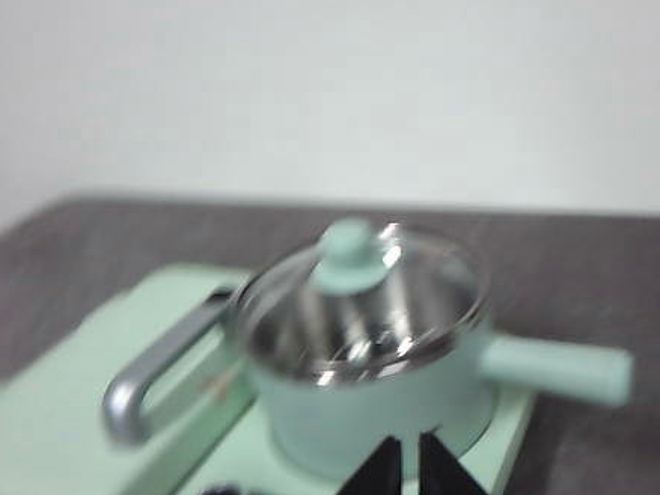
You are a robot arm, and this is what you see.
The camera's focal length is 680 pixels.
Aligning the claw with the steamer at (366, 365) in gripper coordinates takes 0.8 inches left and 3.5 inches down.
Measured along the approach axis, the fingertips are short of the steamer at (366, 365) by 8.3 inches.
